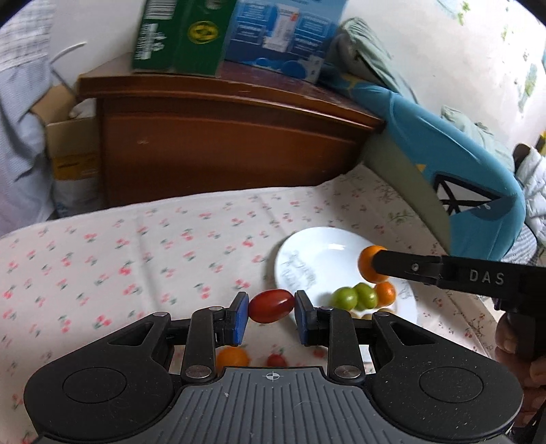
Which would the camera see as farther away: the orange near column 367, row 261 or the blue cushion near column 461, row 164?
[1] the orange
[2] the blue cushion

[2]

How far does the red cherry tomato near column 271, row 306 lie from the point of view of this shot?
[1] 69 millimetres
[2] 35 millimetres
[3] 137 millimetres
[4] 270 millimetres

[3]

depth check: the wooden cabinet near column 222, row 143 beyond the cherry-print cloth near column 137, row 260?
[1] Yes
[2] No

[1]

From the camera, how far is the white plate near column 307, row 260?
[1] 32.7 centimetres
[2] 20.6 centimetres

[1]

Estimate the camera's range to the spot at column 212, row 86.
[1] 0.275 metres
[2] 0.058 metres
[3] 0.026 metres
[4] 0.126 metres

[1]

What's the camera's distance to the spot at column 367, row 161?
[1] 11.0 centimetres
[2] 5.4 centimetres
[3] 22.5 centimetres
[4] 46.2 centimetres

[4]

